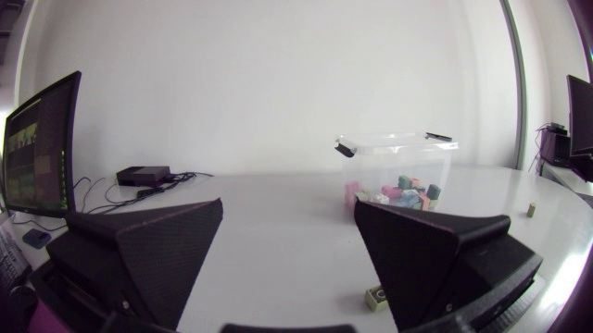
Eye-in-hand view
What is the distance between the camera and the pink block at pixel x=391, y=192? 39.7 cm or so.
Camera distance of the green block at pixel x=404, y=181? It's roughly 39.0 cm from the lens.
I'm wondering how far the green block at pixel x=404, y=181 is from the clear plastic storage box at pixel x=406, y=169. About 2.9 cm apart.
